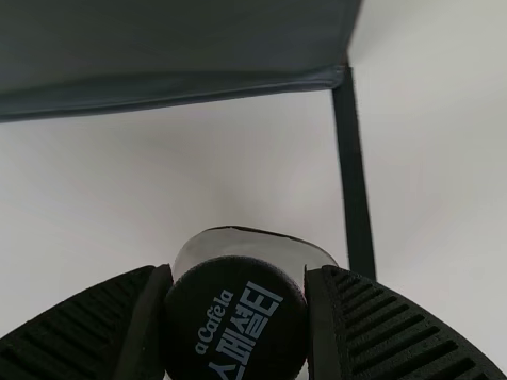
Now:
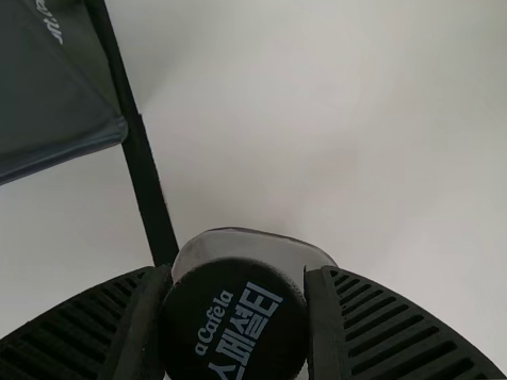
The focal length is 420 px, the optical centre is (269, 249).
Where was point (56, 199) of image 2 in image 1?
[265, 125]
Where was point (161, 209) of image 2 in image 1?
[358, 156]
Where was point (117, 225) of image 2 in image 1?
[316, 161]
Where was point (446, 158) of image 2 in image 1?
out of view
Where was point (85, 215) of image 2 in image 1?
[289, 145]
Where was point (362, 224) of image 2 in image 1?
out of view
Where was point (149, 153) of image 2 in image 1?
[355, 105]
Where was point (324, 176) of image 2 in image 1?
out of view
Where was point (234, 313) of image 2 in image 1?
moved
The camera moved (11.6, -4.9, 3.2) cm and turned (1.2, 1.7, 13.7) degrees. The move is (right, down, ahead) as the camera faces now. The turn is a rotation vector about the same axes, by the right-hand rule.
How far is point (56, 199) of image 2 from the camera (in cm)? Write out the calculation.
In image 1: (265, 125)
Lens distortion: small
Corrected for the turn = (265, 125) rotated by (-1.2, -1.7, -13.7) degrees = (225, 140)
Parallax in x = 225 - 56 = 169 px
Pixels from centre = 225 - 269 = -44 px
Depth = (focal length × move right - pixels from centre × move ahead) / parallax = (420 × 11.6 - (-44) × 3.2) / 169 = (4872 - (-140.8)) / 169 = 5012.8 / 169 = 29.7 cm
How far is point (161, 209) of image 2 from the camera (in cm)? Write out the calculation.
In image 1: (358, 156)
Lens distortion: small
Corrected for the turn = (358, 156) rotated by (-1.2, -1.7, -13.7) degrees = (322, 149)
Parallax in x = 322 - 161 = 161 px
Pixels from centre = 322 - 269 = 53 px
Depth = (focal length × move right - pixels from centre × move ahead) / parallax = (420 × 11.6 - 53 × 3.2) / 161 = (4872 - 169.6) / 161 = 4702.4 / 161 = 29.2 cm
